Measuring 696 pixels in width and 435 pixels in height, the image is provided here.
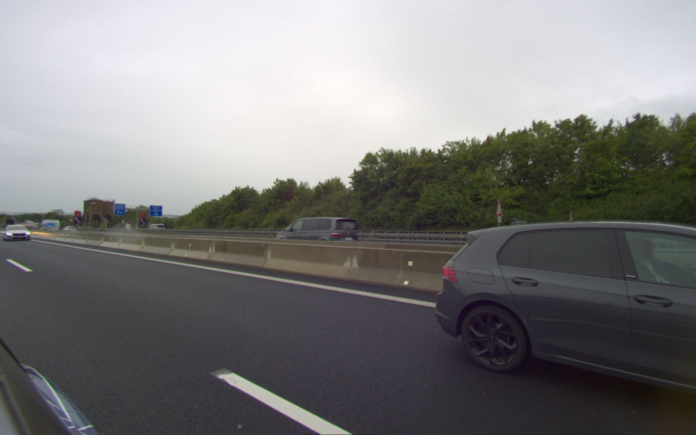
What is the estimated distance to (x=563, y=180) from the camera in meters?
40.2

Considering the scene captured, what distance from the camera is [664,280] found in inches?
106

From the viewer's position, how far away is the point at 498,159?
4981 centimetres

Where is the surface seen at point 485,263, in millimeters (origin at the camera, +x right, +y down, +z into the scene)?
(1418, 456, 3594)

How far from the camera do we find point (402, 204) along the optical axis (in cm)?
5369

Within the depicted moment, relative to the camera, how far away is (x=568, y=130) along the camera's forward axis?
46584mm

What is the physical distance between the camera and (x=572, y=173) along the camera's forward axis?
3976cm

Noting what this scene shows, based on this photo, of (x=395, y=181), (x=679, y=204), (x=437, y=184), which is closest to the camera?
(x=679, y=204)

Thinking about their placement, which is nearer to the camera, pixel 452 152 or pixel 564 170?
pixel 564 170

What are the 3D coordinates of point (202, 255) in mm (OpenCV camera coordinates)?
(-5383, 1453, 13935)

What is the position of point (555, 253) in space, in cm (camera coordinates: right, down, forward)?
(260, 44, 441)

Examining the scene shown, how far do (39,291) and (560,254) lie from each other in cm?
1029

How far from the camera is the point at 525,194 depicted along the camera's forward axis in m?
41.2

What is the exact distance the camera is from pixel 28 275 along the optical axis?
35.3 ft

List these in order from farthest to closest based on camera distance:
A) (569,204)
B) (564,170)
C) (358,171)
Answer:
(358,171)
(564,170)
(569,204)

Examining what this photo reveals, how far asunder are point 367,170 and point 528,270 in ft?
190

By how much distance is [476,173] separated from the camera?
4713cm

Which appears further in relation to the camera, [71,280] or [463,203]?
[463,203]

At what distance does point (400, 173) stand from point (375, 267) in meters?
49.7

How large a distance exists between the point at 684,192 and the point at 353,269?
37.6 metres

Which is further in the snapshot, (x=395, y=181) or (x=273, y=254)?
(x=395, y=181)

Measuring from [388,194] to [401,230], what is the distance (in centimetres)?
5251

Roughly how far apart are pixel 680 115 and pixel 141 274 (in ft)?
191
